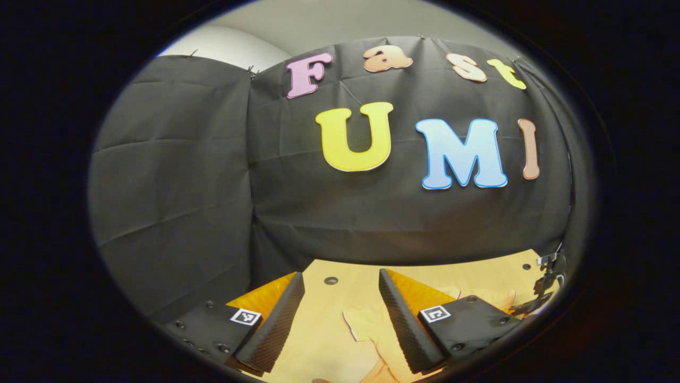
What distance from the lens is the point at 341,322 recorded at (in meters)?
0.385

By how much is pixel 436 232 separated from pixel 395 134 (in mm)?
510

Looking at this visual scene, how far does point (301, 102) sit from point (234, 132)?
463mm

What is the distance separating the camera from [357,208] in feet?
2.410

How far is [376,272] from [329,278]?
201 millimetres

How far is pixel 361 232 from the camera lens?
0.732 metres

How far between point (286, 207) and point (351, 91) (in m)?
0.791

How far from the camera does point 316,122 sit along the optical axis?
0.814 m

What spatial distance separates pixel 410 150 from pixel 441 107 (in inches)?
12.19

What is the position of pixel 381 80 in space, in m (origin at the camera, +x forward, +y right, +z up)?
(0.702, 0.224, 0.699)

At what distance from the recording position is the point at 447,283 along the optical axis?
47.4 centimetres

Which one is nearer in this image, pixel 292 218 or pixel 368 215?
pixel 368 215

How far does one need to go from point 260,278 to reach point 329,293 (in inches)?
24.92

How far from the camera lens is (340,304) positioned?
476mm

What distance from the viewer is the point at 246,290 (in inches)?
29.63

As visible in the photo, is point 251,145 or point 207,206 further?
point 251,145

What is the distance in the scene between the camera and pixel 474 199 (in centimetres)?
55.2

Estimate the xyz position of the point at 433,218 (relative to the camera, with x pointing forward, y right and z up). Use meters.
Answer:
(0.619, 0.388, -0.113)

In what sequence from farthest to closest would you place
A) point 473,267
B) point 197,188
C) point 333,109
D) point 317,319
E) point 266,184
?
point 266,184 > point 333,109 > point 197,188 > point 473,267 > point 317,319

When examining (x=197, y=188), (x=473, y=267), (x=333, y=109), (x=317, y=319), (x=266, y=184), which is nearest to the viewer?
(x=317, y=319)

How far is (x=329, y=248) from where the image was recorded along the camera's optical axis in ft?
2.606

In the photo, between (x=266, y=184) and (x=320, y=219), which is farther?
(x=266, y=184)

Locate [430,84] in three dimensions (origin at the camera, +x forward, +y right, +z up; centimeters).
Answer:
(58.7, 45.5, 62.4)
